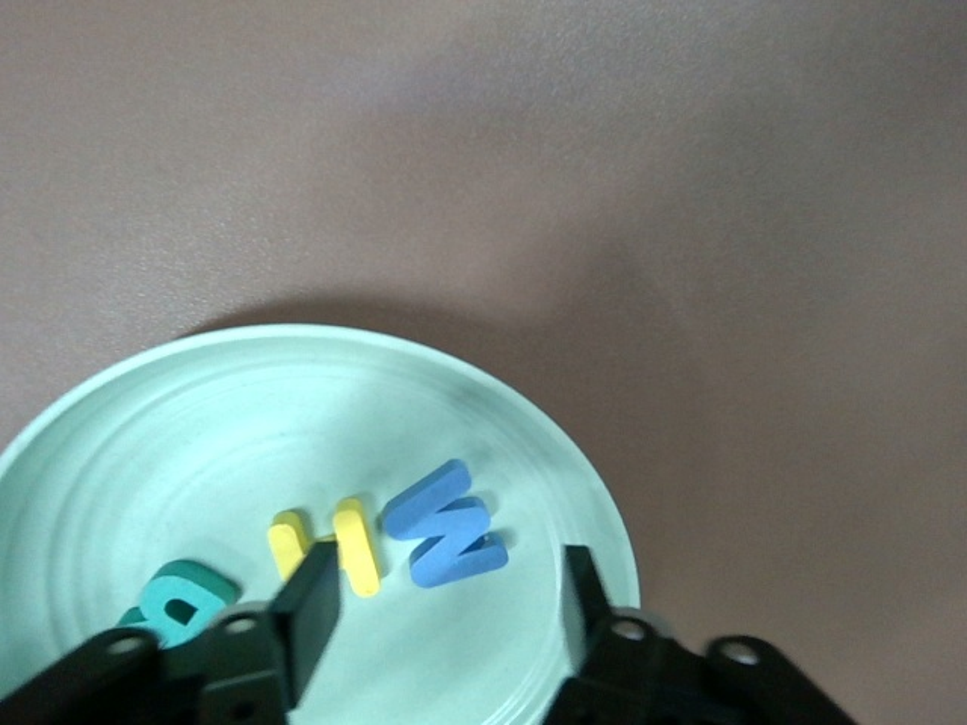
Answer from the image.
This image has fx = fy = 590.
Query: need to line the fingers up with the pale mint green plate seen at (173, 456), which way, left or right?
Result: left
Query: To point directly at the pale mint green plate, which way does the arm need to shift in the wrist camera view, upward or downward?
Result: up
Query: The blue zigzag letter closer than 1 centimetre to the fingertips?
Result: no
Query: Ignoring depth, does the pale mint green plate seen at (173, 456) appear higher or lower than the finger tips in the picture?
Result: higher
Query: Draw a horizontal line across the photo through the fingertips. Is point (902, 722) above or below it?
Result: below
